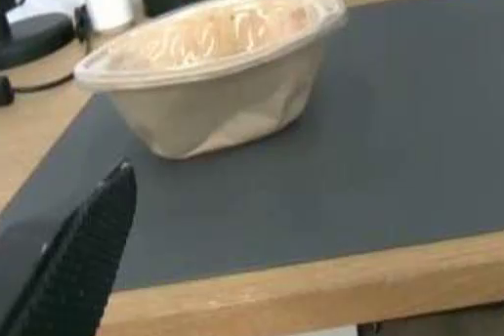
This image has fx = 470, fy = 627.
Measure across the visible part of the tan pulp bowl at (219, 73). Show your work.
Physical size ≈ 12.3 cm
Edge pixels: (198, 2), (239, 142)
Size in pixels = √((239 − 198)² + (142 − 2)²) = 146 px
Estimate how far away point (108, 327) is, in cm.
25.0
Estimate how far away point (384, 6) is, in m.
0.585
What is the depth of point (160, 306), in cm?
25.2
